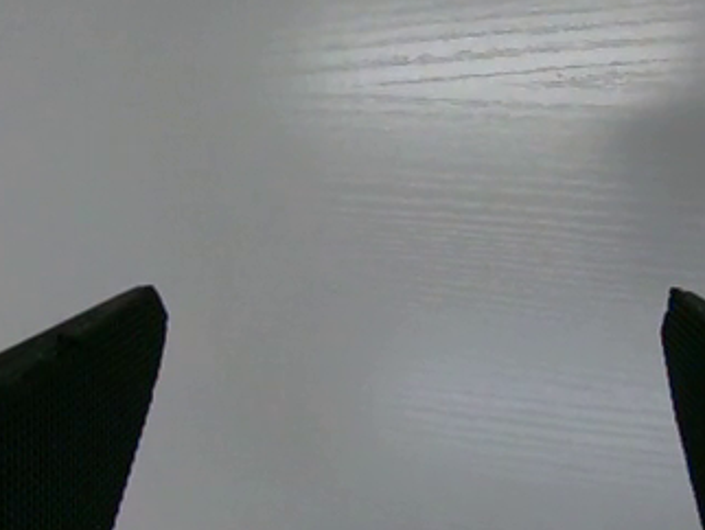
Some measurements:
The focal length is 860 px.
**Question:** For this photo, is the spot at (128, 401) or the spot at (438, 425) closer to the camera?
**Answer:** the spot at (128, 401)

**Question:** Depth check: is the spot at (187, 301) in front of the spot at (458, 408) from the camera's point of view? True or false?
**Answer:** false

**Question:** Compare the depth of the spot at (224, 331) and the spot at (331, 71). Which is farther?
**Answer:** the spot at (224, 331)

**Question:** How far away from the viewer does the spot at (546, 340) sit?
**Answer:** approx. 11.8 inches

